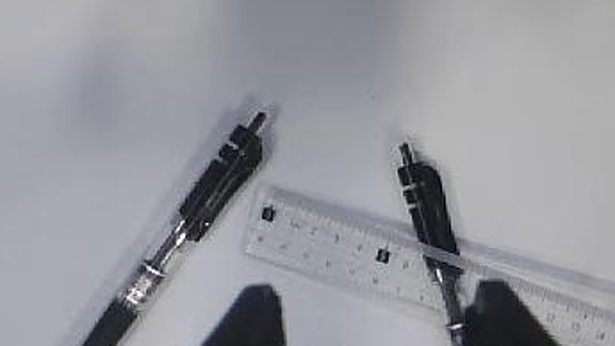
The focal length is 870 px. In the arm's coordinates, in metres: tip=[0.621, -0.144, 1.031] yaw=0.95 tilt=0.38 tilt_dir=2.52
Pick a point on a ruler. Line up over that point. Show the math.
Ruler: at (364, 255)
Going straight down, the gripper lands at: (356, 158)
Gap right in the image ≈ 0.003 m
Gap up in the image ≈ -0.040 m
Image right, in the arm's axes = (cos(yaw), sin(yaw)) = (cos(0.95), sin(0.95)) = (0.582, 0.813)
Image up, in the arm's axes = (-sin(yaw), cos(yaw)) = (-0.813, 0.582)
Move = gap right × image right + gap up × image up = 0.003 × (0.582, 0.813) + (-0.040) × (-0.813, 0.582) = (0.034, -0.021) m
Goal = tip + move = (0.621, -0.144) + (0.034, -0.021) = (0.655, -0.165) m
Distance to move = √(0.034² + (-0.021)²) = 0.040 m
Lined up to begin with (within 0.02 m)? 0.040 ≥ 0.02, so no
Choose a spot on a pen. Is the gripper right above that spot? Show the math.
Pen: at (237, 159)
Going straight down, the gripper lands at: (356, 158)
Gap right in the image ≈ -0.048 m
Gap up in the image ≈ 0.000 m
Image right, in the arm's axes = (cos(yaw), sin(yaw)) = (cos(0.95), sin(0.95)) = (0.582, 0.813)
Image up, in the arm's axes = (-sin(yaw), cos(yaw)) = (-0.813, 0.582)
Move = gap right × image right + gap up × image up = -0.048 × (0.582, 0.813) + 0.000 × (-0.813, 0.582) = (-0.028, -0.039) m
Goal = tip + move = (0.621, -0.144) + (-0.028, -0.039) = (0.593, -0.183) m
Distance to move = √((-0.028)² + (-0.039)²) = 0.048 m
Lined up (within 0.02 m)? 0.048 ≥ 0.02, so no
